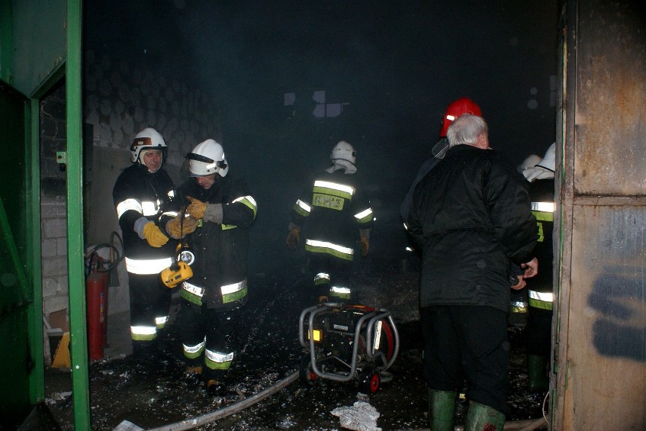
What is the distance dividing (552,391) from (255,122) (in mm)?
11107

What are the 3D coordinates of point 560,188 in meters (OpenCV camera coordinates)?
(1.17, -0.14, 1.95)

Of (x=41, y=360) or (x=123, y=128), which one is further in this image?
(x=123, y=128)

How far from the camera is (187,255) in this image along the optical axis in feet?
11.1

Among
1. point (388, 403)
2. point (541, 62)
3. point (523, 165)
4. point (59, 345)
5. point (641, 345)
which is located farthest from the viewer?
point (541, 62)

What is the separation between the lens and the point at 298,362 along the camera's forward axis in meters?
4.06

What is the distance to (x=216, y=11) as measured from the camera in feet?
27.5

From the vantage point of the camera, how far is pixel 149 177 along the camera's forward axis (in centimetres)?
386

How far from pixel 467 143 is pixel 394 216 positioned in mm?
11910

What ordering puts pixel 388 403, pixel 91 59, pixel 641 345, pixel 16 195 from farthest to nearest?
1. pixel 91 59
2. pixel 388 403
3. pixel 16 195
4. pixel 641 345

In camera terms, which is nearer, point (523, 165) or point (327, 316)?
point (327, 316)

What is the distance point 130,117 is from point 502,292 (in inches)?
230

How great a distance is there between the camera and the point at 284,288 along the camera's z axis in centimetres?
742

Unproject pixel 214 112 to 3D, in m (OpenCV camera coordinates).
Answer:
(-2.32, -2.20, 8.50)

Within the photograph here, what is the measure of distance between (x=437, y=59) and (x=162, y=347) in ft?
45.6

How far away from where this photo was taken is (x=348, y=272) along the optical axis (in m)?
4.54

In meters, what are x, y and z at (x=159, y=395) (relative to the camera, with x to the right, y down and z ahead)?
(-1.37, 1.51, 3.34)

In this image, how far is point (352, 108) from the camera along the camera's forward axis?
49.3 feet

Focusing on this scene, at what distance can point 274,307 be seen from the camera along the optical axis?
6.11 metres

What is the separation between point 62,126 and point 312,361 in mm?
3999

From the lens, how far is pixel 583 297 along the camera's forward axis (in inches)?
75.0

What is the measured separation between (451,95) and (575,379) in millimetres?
14316

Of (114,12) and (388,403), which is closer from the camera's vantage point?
(388,403)
